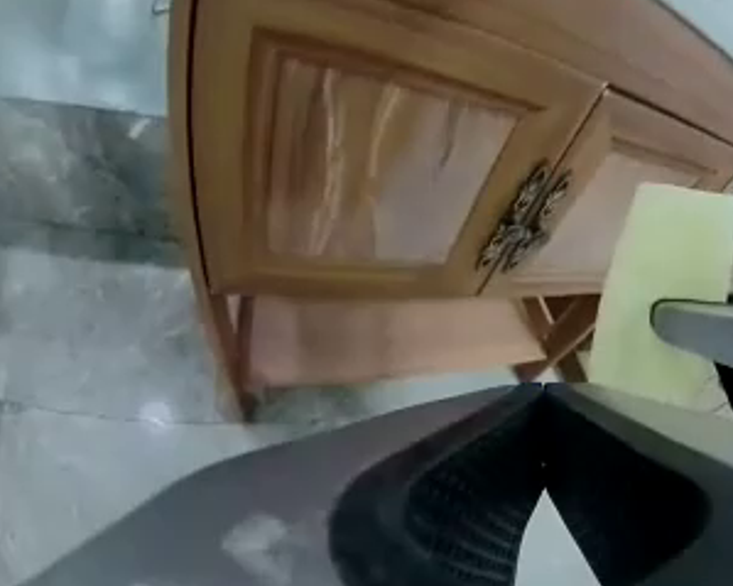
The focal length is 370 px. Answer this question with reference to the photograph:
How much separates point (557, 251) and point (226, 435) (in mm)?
603

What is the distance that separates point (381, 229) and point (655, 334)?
23.4 cm

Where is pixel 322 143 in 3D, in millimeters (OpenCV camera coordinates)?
(-35, -101, 257)

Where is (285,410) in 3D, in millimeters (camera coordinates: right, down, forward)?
(-146, 204, 701)

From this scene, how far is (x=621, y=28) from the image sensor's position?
6.39 inches

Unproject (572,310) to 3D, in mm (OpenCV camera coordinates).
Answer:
(372, 46, 623)

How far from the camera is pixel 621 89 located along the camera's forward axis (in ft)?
0.665

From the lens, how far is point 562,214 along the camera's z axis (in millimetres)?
316

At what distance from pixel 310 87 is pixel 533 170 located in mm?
185

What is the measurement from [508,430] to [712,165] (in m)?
0.409

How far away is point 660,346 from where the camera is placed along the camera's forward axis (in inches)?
6.95

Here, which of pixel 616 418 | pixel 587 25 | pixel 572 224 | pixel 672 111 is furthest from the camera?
pixel 572 224

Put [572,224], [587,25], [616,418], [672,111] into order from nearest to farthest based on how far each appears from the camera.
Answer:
[616,418], [587,25], [672,111], [572,224]

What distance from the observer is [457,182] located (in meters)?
0.289

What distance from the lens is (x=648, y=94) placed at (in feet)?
0.663

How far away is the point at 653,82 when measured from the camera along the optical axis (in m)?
0.192

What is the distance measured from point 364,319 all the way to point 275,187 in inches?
16.29

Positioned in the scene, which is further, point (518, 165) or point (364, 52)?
point (518, 165)

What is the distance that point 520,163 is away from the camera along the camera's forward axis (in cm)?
26.7

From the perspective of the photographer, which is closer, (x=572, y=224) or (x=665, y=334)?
(x=665, y=334)

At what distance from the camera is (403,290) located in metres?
0.398

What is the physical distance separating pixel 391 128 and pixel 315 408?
0.569 m

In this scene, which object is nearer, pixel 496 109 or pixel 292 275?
pixel 496 109
